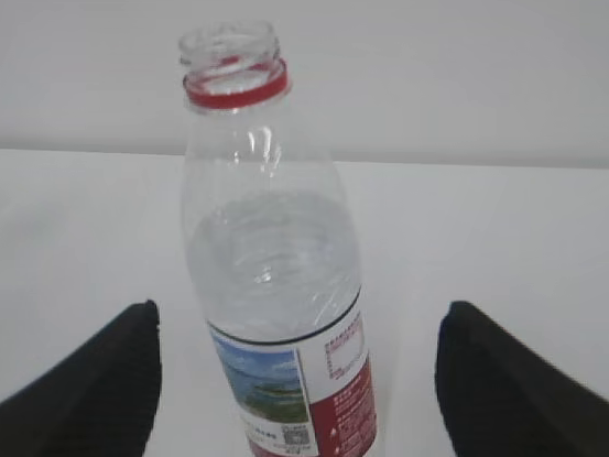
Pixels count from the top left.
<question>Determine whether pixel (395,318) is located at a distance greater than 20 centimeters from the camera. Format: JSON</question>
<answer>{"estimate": true}</answer>
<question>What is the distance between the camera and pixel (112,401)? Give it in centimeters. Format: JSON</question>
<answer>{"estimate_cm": 9.1}</answer>
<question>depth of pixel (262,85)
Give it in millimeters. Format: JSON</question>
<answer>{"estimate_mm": 160}</answer>
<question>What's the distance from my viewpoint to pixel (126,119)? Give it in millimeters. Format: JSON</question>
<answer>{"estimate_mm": 607}</answer>
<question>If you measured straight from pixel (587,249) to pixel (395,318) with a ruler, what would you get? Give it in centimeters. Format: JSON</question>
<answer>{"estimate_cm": 15.7}</answer>
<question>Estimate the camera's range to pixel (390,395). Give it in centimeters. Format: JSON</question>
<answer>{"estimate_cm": 32.2}</answer>
